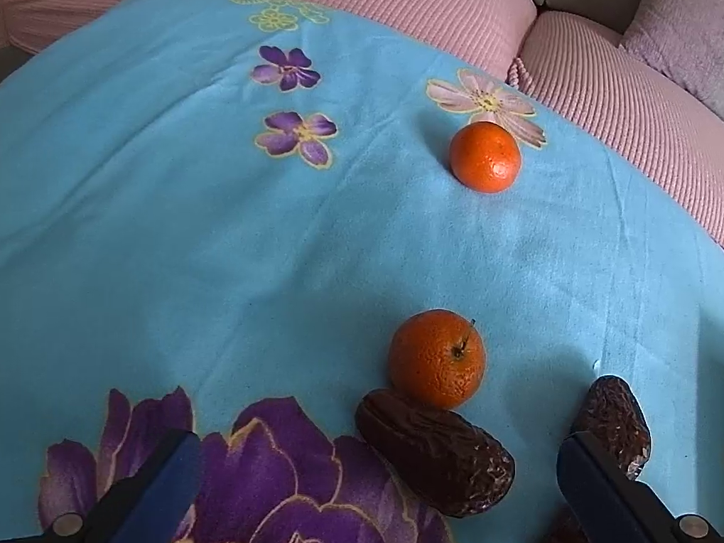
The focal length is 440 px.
> To put the dark brown wrinkled fruit seen at (447, 460) where the blue flowered cloth seen at (195, 217) is, should it go right or left in the photo?
left
> Quick one: the dark brown wrinkled fruit seen at (447, 460) narrower than 6 centimetres? True or false?
True.
> To get the blue flowered cloth seen at (195, 217) onto the dark brown wrinkled fruit seen at (447, 460), is the required image direction down or up?
down
